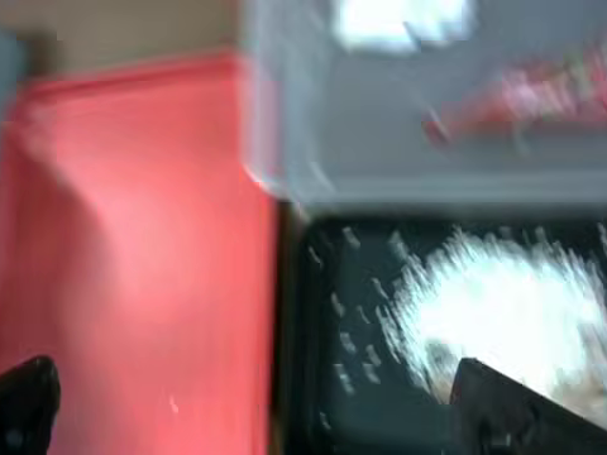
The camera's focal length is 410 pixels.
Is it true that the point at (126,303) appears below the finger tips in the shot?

nope

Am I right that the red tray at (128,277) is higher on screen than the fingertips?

yep

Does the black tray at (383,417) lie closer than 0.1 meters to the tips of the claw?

nope

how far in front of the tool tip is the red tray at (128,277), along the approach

9.5 inches

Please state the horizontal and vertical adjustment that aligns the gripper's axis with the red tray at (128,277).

left by 4.5 inches, down by 4.8 inches

